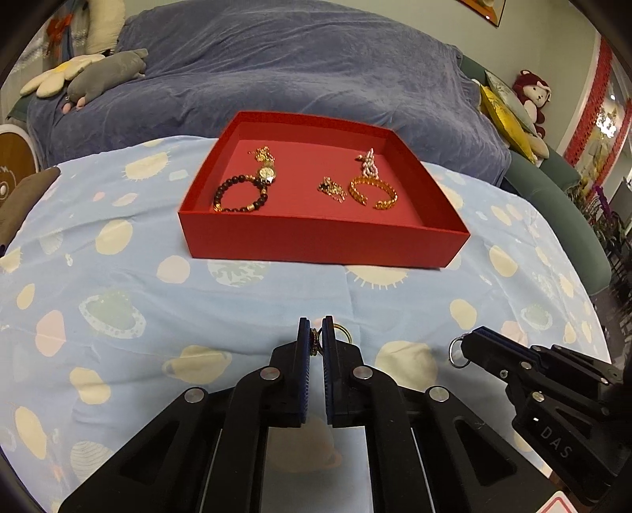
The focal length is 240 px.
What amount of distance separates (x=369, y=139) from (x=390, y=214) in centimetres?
15.9

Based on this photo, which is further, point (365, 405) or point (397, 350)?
point (397, 350)

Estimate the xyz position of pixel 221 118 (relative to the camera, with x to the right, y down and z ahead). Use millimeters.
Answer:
(-296, -452, 616)

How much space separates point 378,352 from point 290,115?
323 millimetres

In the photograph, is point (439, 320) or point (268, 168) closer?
point (439, 320)

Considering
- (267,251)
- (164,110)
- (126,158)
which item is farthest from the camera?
(164,110)

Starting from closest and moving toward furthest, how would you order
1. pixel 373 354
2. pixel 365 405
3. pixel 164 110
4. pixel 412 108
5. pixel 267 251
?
pixel 365 405
pixel 373 354
pixel 267 251
pixel 164 110
pixel 412 108

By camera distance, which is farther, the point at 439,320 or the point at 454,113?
the point at 454,113

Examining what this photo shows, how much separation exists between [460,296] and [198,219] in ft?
0.785

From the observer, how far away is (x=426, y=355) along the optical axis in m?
0.166

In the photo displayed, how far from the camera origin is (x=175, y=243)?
18.7 cm

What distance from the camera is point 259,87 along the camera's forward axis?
604mm

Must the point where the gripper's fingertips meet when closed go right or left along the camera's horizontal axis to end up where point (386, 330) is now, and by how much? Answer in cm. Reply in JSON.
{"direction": "right", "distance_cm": 5.2}

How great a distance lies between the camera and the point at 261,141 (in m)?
0.327

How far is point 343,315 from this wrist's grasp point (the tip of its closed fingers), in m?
0.050

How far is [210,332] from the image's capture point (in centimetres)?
14.8

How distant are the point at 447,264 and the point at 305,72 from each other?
98.7 cm

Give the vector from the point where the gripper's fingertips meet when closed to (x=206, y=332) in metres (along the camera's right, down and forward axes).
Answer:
(-0.073, 0.010, 0.017)

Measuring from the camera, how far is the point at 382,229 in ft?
0.572

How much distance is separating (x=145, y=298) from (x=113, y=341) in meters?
0.043

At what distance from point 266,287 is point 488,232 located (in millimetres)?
324

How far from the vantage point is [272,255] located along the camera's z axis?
188mm

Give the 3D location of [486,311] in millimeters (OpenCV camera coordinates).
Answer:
(174, 47, 207)

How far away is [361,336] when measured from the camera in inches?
6.62

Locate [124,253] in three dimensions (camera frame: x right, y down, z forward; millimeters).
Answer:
(-171, -10, 168)

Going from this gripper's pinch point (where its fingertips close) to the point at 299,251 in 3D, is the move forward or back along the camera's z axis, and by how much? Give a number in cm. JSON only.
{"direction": "forward", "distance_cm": 5.6}

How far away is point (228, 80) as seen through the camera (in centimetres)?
61.0
